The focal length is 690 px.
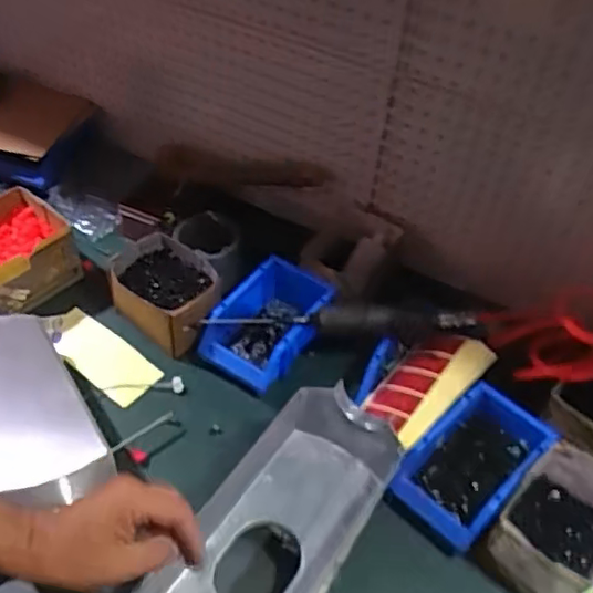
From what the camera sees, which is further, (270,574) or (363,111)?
(363,111)

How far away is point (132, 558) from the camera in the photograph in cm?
49.2

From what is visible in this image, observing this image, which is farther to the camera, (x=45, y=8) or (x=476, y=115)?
(x=45, y=8)

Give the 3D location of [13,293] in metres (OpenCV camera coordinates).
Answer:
(-0.405, -0.004, 0.971)

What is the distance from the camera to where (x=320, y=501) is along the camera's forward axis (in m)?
0.744

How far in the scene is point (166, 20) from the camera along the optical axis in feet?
3.472

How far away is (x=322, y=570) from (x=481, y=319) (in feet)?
1.266

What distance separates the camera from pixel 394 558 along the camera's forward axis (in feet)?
2.536

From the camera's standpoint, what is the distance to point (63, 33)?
1.243 m

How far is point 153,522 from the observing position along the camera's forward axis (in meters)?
0.504

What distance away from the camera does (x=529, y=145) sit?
88.7cm

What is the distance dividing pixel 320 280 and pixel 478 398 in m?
0.276

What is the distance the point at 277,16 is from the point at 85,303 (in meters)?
0.490

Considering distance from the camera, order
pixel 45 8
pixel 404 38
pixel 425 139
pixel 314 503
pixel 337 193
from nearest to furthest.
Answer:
1. pixel 314 503
2. pixel 404 38
3. pixel 425 139
4. pixel 337 193
5. pixel 45 8

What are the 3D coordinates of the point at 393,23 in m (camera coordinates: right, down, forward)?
(0.116, -0.328, 0.857)

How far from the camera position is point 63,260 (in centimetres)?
101.1

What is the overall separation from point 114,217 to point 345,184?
0.388 metres

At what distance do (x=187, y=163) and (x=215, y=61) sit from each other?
0.179 m

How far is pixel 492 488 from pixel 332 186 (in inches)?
19.45

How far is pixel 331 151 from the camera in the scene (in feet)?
3.396

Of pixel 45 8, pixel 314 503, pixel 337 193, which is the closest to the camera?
pixel 314 503

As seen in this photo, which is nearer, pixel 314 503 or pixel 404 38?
pixel 314 503

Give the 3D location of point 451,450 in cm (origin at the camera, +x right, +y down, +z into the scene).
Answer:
(19.9, 19.8, 87.2)
